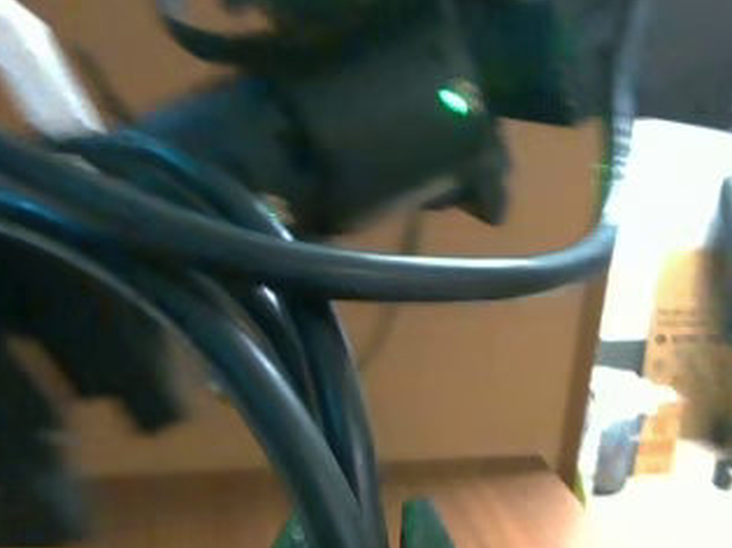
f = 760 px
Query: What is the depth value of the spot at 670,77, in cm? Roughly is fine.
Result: Depth: 22 centimeters.
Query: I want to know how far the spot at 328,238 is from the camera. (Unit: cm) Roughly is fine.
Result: Estimated at 21 centimeters.
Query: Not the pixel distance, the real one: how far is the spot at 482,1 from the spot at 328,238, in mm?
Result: About 77 millimeters, straight-line.
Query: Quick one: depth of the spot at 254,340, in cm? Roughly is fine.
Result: It's 9 centimeters away.
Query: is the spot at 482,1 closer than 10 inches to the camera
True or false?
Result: true
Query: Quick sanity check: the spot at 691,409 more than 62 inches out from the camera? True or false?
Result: true
